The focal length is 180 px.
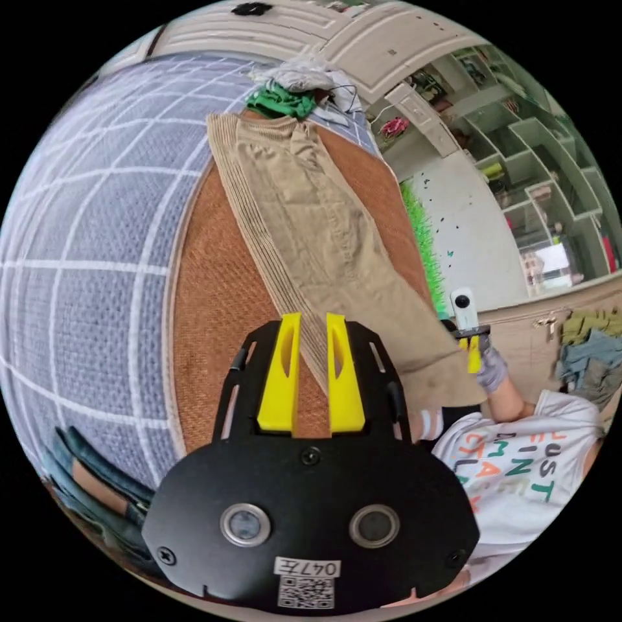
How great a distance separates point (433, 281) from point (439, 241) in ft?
1.621

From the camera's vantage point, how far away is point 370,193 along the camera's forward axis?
27.53 inches

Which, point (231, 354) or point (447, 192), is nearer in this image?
point (231, 354)

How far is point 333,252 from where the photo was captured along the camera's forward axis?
0.456 metres

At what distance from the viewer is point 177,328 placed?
0.284 meters

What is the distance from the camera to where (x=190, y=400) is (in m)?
0.271

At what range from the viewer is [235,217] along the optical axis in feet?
1.234

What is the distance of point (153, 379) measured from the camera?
0.244 m

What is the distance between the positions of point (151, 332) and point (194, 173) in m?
0.416

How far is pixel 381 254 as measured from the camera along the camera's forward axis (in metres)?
0.539

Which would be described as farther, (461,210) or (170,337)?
(461,210)

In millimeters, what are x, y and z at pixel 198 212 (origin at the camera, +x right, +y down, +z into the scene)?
(-265, -238, 333)

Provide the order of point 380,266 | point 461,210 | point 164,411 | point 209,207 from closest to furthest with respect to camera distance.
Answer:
point 164,411 < point 209,207 < point 380,266 < point 461,210

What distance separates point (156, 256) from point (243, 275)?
0.196 m

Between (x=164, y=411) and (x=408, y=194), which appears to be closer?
(x=164, y=411)

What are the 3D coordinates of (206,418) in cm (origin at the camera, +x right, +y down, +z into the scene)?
(-20.1, 19.4, 27.7)

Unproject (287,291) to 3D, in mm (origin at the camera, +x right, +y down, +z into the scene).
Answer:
(-55, -51, 395)

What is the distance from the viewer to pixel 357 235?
1.621 feet

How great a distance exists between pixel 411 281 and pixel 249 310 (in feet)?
2.147

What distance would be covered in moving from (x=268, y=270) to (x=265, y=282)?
2.6 centimetres

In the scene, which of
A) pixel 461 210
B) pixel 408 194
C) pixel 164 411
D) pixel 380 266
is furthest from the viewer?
pixel 408 194

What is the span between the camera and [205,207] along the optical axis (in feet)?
1.124

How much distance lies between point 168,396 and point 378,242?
0.670 metres
